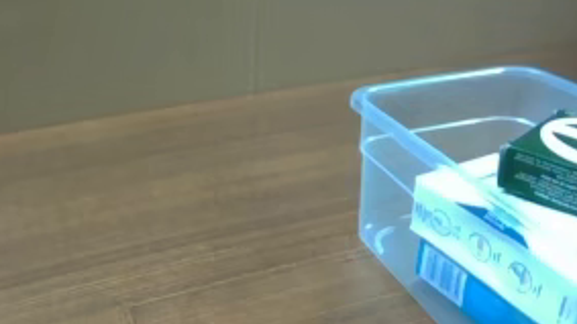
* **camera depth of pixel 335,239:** 45 centimeters
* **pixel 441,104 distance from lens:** 44 centimeters
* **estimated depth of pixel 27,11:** 53 centimeters
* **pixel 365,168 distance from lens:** 42 centimeters
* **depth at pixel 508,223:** 33 centimeters
